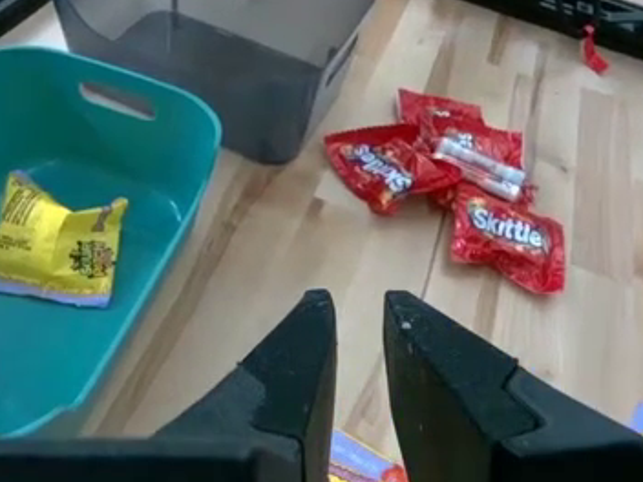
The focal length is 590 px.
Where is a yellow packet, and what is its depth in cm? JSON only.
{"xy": [42, 258], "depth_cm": 30.7}
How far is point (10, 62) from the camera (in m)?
0.32
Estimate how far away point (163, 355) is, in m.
0.31
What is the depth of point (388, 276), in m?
0.36
